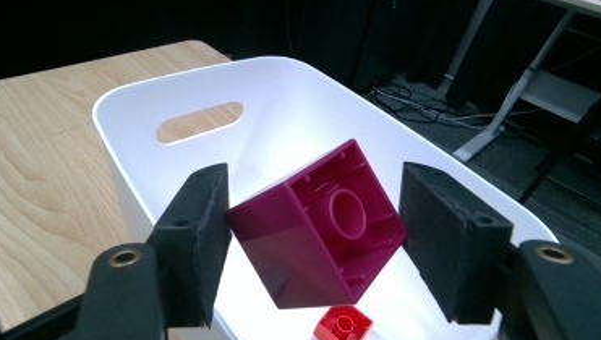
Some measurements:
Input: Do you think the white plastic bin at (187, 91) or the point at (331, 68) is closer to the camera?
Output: white plastic bin at (187, 91)
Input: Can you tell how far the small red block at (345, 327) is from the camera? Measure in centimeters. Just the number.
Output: 27.0
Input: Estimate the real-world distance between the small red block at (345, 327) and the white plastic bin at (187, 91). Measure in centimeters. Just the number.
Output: 21.8
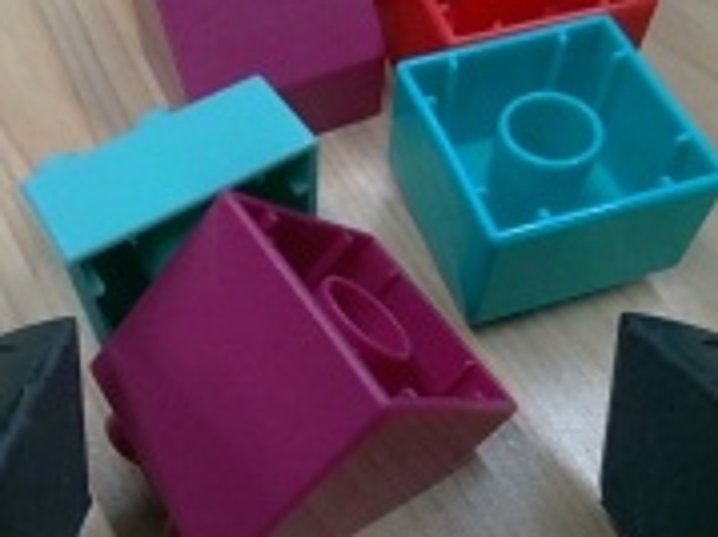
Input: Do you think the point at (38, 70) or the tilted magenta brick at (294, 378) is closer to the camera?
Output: tilted magenta brick at (294, 378)
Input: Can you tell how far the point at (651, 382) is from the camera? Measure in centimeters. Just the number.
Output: 8.6
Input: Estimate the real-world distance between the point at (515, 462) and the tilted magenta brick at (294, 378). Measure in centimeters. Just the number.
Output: 3.9
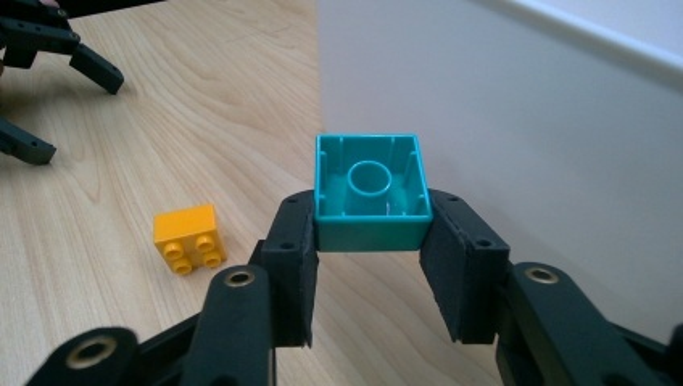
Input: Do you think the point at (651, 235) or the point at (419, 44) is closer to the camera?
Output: point at (651, 235)
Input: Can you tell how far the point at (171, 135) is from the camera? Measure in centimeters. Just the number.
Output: 28.0
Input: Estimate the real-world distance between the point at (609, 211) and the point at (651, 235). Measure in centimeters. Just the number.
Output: 1.1
